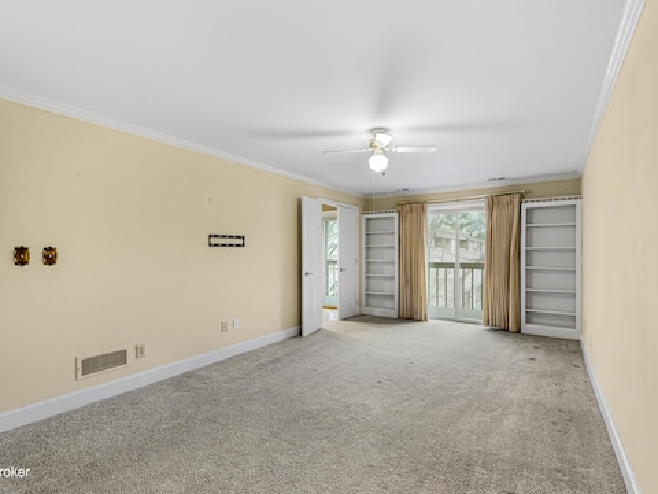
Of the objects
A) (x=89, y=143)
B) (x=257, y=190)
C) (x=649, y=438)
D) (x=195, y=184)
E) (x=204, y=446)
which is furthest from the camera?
(x=257, y=190)

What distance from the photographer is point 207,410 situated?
2944mm

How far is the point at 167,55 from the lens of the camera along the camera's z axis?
2.22m

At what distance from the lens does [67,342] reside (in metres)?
3.04

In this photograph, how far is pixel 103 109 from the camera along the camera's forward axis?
3.06m

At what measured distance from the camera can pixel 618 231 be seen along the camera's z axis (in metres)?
2.22

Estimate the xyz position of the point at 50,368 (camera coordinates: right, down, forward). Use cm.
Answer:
(-220, 96, 293)

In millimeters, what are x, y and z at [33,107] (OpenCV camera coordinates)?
(-2263, -1069, 2853)

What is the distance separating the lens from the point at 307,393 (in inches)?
129

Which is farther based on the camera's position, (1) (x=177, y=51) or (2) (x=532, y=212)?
(2) (x=532, y=212)

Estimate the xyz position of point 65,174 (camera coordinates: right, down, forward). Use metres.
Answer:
(-2.15, -0.59, 3.03)

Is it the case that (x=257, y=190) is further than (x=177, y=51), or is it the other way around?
(x=257, y=190)

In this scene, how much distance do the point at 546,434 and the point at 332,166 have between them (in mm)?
3711

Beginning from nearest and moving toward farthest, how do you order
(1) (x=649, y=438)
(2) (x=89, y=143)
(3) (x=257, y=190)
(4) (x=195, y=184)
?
(1) (x=649, y=438) < (2) (x=89, y=143) < (4) (x=195, y=184) < (3) (x=257, y=190)

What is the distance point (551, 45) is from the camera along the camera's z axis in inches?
80.5

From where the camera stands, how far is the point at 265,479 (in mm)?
2056

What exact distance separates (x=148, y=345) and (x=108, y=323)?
17.9 inches

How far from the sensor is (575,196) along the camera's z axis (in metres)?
5.19

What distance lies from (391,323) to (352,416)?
12.0ft

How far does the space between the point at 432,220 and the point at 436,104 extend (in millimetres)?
4134

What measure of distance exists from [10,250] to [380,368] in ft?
11.2

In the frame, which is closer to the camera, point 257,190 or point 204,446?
point 204,446

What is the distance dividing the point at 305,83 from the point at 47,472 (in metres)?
2.89
